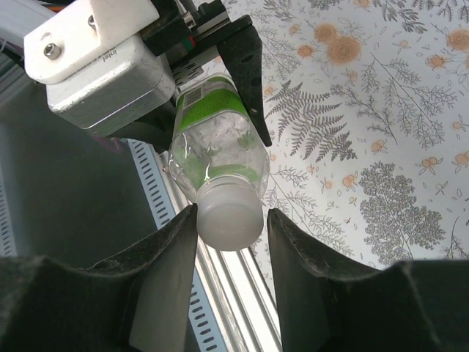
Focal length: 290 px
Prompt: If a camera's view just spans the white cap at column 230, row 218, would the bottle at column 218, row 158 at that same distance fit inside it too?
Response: No.

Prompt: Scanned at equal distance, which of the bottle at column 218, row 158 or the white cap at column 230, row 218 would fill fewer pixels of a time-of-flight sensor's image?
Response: The white cap.

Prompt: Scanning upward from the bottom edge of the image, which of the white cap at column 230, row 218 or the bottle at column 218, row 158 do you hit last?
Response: The bottle.

